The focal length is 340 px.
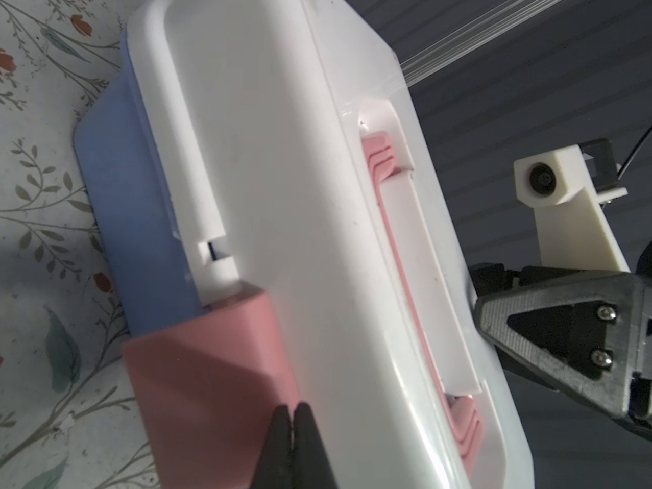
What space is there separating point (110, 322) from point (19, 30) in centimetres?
13.6

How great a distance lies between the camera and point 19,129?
0.446 ft

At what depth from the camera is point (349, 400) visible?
4.04 inches

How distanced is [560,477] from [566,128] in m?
0.550

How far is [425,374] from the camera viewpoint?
0.347ft

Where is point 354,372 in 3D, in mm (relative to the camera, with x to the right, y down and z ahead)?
(7, 34, 101)

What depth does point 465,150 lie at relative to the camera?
29.06 inches

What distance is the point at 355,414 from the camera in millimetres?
103

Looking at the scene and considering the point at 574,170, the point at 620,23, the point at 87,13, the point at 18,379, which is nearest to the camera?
the point at 18,379

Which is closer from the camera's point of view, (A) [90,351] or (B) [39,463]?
(B) [39,463]

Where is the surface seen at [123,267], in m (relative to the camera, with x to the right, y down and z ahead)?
(-0.092, 0.010, 0.147)

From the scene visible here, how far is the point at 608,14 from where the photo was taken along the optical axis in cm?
63.0

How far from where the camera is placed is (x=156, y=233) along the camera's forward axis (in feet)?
0.430

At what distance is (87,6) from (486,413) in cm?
28.7

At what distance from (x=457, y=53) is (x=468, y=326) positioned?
736 millimetres

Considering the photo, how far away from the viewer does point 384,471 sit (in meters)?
0.102

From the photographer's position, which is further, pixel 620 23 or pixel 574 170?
pixel 620 23
